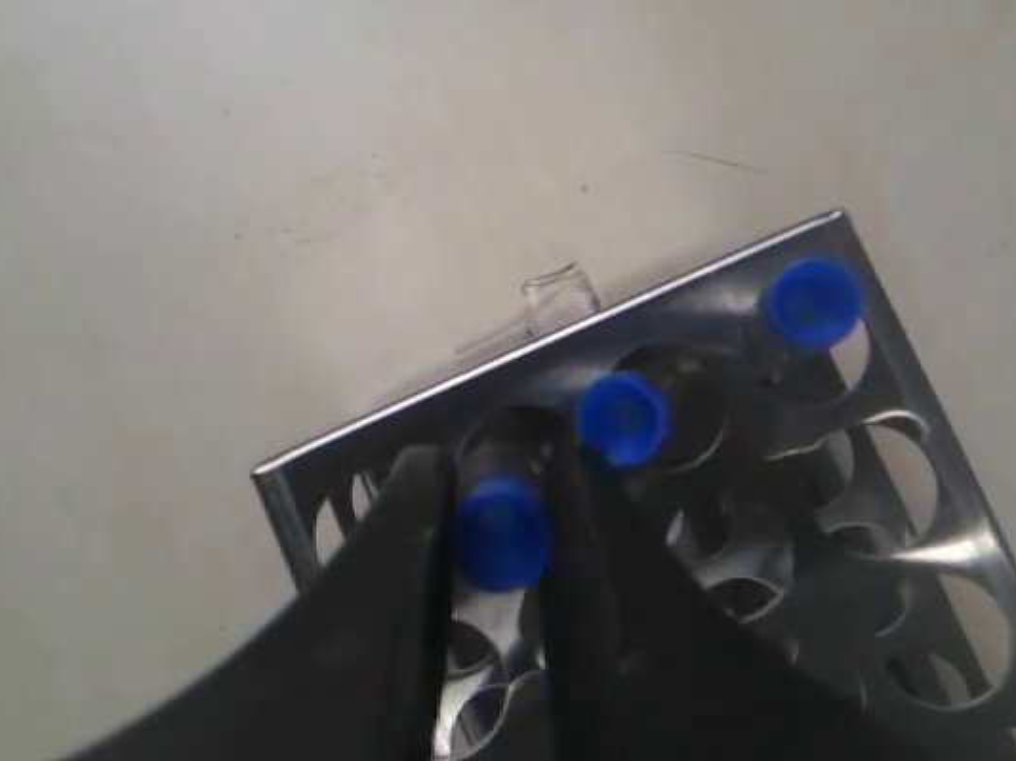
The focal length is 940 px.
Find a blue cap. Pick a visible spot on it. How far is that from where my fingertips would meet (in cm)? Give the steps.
Where the fingertips would meet: pixel (502, 514), depth ≈ 12.0 cm
Blue cap: pixel (816, 302), depth ≈ 12.5 cm
Forward = object depth - fingertip depth = 12.5 - 12.0 = 0.5 cm
Right of the fingertips ≈ 4.2 cm
Down from the fingertips ≈ -2.7 cm
Distance = √(forward² + right² + down²) = √(0.5² + 4.2² + (-2.7)²) = 5.0 cm
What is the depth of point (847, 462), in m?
0.155
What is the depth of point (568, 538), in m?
0.095
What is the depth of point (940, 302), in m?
0.245
